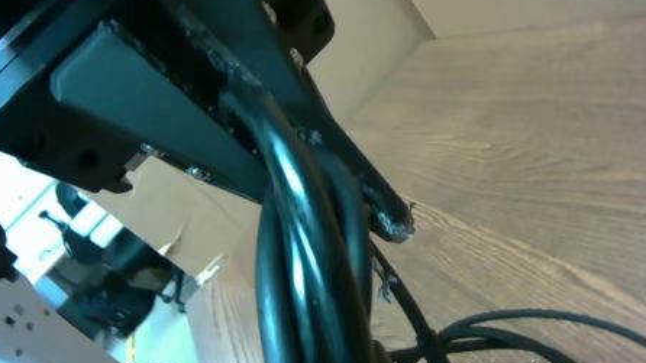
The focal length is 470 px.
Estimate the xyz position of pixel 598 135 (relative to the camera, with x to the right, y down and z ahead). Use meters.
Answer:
(0.318, -0.054, 0.522)

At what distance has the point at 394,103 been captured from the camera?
970mm

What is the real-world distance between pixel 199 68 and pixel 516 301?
428 millimetres

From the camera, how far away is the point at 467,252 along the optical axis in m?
0.542

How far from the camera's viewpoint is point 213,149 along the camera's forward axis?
10.5 cm

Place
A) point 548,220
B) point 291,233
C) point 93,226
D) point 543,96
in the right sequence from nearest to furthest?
point 291,233 → point 548,220 → point 543,96 → point 93,226

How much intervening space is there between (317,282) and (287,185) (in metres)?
0.017

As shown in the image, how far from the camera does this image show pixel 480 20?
89.1 centimetres

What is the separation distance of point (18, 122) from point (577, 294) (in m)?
0.440

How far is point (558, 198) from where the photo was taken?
502 millimetres

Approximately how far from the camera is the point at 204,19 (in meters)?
0.107

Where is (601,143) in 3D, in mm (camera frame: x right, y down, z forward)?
(316, -43, 512)

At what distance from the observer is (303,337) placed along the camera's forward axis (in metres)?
0.068

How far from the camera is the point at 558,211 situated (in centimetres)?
48.9

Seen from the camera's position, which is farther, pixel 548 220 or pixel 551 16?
pixel 551 16

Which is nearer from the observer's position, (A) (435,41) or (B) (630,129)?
(B) (630,129)

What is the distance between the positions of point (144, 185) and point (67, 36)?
35.18 inches

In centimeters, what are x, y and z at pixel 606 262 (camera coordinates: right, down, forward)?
(26.0, 7.4, 41.3)

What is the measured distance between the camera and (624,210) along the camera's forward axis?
43.5cm

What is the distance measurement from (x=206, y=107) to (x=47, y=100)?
0.128 ft

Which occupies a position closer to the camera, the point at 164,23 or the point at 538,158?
the point at 164,23

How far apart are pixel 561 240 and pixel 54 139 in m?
0.466

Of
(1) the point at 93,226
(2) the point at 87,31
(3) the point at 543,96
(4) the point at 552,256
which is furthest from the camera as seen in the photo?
(1) the point at 93,226
